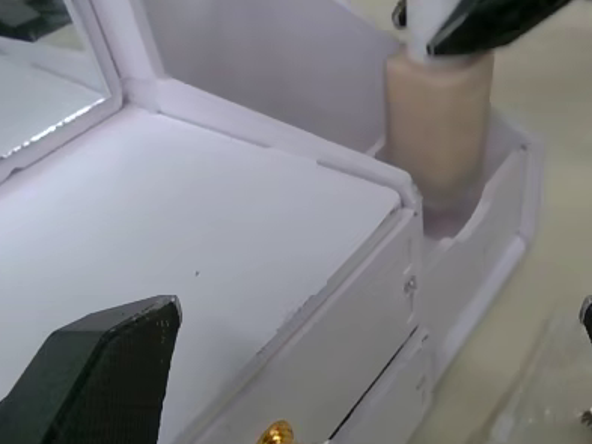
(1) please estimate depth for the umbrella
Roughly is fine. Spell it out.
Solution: umbrella not visible
